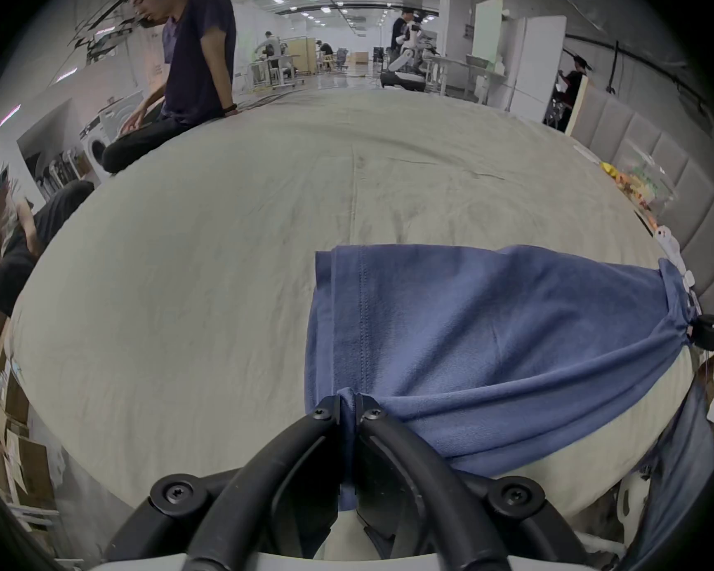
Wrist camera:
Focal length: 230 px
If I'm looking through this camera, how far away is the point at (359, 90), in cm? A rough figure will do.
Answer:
65 centimetres
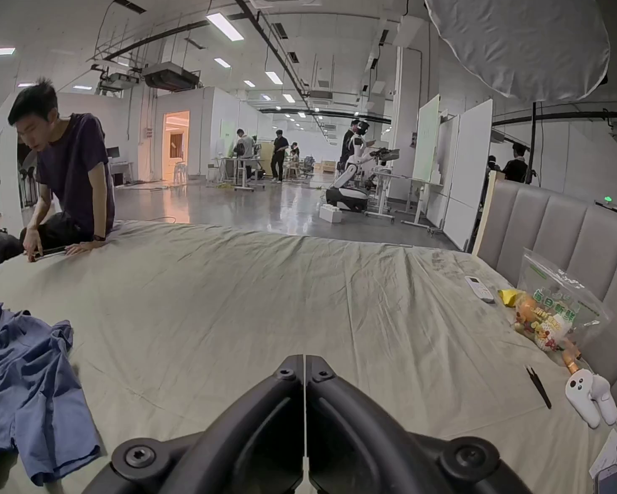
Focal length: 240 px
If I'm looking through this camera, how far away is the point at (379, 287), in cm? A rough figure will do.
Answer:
59 centimetres
